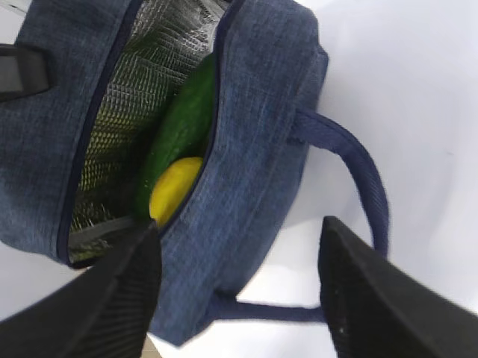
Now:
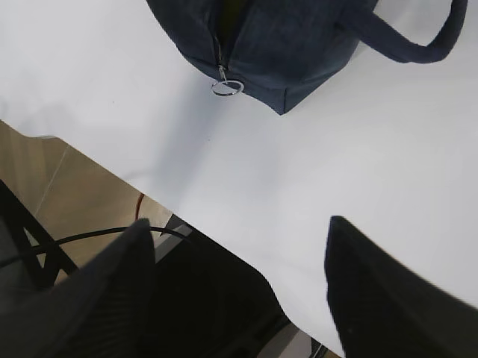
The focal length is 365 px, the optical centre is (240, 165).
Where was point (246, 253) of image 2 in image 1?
out of view
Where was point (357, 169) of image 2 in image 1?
out of view
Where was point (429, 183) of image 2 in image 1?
out of view
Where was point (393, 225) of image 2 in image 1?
out of view
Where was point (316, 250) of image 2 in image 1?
out of view
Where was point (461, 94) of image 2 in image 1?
out of view
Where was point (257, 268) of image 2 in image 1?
out of view
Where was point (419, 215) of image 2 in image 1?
out of view
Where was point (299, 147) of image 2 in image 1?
out of view
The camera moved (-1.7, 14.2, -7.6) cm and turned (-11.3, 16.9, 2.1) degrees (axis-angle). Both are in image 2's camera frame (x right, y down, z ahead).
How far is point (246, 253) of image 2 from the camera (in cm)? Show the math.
Same point in image 1: out of view, so can't triangulate
Depth ≈ 41.7 cm
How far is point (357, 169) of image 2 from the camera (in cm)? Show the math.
Same point in image 1: out of view, so can't triangulate
Depth ≈ 37.3 cm
